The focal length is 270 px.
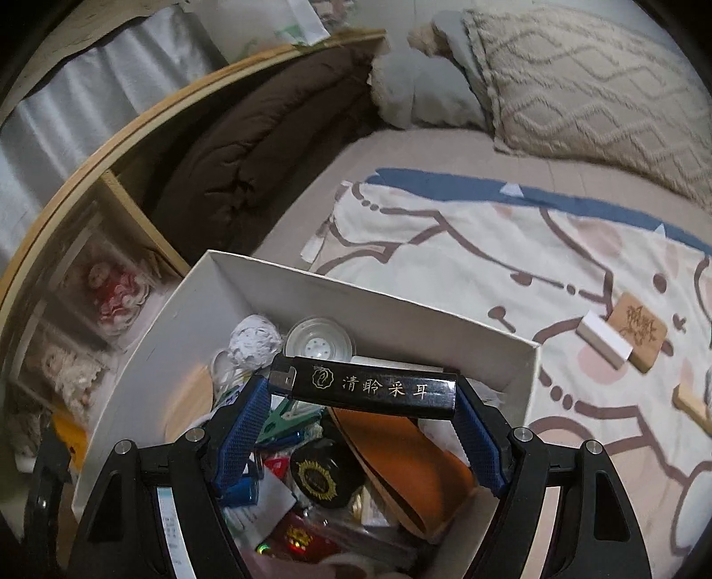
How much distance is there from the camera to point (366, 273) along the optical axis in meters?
0.318

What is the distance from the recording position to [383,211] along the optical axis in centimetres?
35.3

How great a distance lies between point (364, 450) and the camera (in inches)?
5.19

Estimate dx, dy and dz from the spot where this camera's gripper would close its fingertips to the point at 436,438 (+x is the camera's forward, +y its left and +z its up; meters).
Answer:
(0.009, -0.043, -0.037)

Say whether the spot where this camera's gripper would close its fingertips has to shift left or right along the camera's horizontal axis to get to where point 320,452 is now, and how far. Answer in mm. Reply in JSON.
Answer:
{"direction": "left", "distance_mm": 23}

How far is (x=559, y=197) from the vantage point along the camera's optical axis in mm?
289

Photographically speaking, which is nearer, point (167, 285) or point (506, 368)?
point (506, 368)

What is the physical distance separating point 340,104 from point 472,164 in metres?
0.306

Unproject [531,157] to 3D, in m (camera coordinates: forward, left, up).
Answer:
(0.419, -0.352, 0.303)

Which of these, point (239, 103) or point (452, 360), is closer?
point (452, 360)

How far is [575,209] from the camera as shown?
261 mm

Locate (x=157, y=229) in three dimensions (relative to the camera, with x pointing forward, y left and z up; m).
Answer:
(0.357, 0.337, 0.129)

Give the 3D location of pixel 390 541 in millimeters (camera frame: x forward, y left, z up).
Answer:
(113, -18, -133)

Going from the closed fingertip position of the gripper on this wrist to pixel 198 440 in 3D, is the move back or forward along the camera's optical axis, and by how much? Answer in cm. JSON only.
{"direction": "back", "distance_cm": 6.4}

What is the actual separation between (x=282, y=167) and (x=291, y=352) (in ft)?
1.153

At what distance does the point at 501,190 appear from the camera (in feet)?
1.091

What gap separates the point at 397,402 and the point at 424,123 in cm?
69.5

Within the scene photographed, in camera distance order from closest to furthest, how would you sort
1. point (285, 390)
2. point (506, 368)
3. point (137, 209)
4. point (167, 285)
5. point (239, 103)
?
point (285, 390)
point (506, 368)
point (137, 209)
point (239, 103)
point (167, 285)

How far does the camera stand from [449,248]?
30.6 cm

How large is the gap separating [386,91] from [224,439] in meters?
0.688

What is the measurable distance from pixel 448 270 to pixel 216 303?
24.3cm

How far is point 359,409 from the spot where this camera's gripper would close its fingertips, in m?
0.026

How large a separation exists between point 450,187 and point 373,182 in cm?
13.2

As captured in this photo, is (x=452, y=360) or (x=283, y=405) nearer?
(x=452, y=360)

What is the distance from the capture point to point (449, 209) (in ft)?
1.075

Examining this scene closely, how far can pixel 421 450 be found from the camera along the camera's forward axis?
5.22 inches

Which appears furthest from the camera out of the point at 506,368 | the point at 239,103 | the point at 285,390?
the point at 239,103
